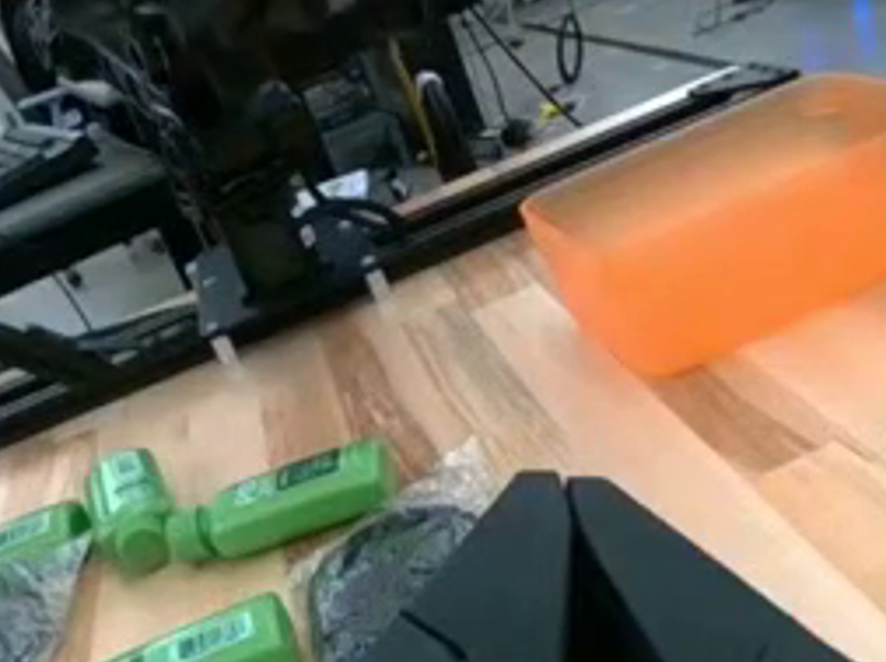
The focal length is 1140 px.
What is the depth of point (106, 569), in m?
0.53
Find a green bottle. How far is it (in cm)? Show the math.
Position in the image: (327, 492)
Endpoints: (169, 547), (389, 466)
Span in pixels = √((389 - 169)² + (547 - 466)²) = 234 px
Actual span ≈ 10.6 cm
Distance = focal length · actual span / span in pixels = 1140 · 10.6 / 234 = 51.6 cm
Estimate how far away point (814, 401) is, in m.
0.45
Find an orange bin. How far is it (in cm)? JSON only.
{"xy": [779, 204], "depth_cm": 47.1}
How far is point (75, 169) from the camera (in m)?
1.22
